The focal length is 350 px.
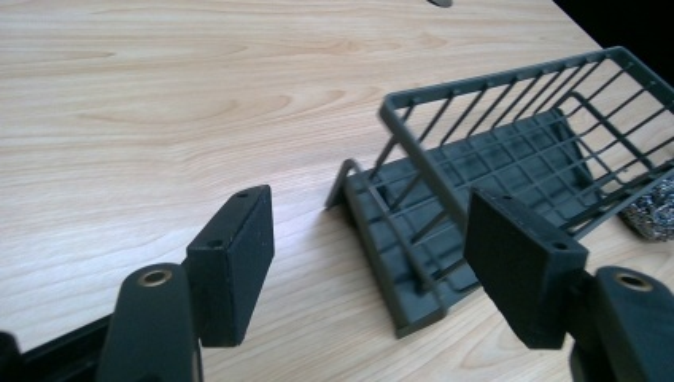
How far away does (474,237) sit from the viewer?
0.09 meters

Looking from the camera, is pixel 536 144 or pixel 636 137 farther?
pixel 636 137

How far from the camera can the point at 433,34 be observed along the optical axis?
39.6 centimetres

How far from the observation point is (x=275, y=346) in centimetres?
18.4

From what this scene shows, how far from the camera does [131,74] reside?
24.6 centimetres

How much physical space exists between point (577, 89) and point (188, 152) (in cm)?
44.9

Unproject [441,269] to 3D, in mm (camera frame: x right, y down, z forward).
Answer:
(65, 49, 215)

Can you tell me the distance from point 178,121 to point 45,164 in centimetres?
7.8

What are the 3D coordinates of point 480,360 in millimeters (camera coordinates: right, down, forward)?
(88, 104, 210)

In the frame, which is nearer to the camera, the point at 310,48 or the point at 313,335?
the point at 313,335

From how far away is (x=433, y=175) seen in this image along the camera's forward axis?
0.14 meters

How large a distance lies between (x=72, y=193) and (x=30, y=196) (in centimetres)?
1.8

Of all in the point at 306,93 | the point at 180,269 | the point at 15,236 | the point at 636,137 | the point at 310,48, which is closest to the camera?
the point at 180,269

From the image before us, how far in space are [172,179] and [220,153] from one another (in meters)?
0.04

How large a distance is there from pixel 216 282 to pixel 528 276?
0.06 m

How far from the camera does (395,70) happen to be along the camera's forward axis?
1.107ft

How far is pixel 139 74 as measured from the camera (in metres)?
0.25

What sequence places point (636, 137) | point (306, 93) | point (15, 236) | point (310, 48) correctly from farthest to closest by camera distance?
point (636, 137) → point (310, 48) → point (306, 93) → point (15, 236)

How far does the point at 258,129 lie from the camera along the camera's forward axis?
252mm

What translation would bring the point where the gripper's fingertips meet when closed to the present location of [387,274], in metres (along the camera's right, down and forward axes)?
(0.019, 0.040, 0.085)

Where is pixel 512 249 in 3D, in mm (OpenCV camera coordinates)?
(39, 13, 76)

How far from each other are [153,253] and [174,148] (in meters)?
0.07

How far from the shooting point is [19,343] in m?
0.15

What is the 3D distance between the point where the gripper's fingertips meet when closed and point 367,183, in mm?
86

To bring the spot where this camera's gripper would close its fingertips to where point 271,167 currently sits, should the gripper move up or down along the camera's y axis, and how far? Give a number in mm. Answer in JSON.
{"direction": "up", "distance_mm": 24}

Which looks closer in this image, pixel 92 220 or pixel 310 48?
pixel 92 220

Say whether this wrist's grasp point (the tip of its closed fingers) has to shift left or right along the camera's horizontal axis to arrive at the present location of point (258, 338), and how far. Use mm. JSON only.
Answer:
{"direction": "left", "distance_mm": 52}
